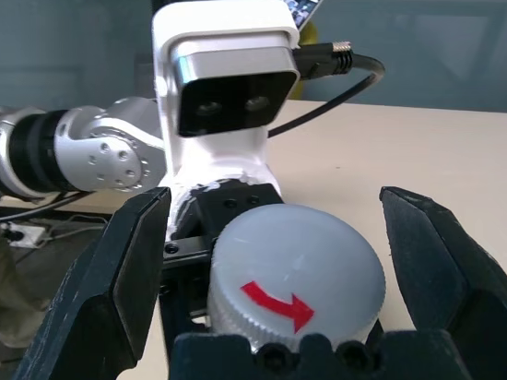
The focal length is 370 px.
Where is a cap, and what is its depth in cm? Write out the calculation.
Pixel: (297, 280)
Edge pixels: (210, 275), (384, 283)
Span in pixels = sqrt((384 - 210)^2 + (283 - 275)^2) = 174 px
Actual span: about 4.7 cm
Distance from the camera = focal length * actual span / span in pixels = 370 * 4.7 / 174 = 10.0 cm
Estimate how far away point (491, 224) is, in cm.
38.2
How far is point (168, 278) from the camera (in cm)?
12.6
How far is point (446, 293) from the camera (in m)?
0.083
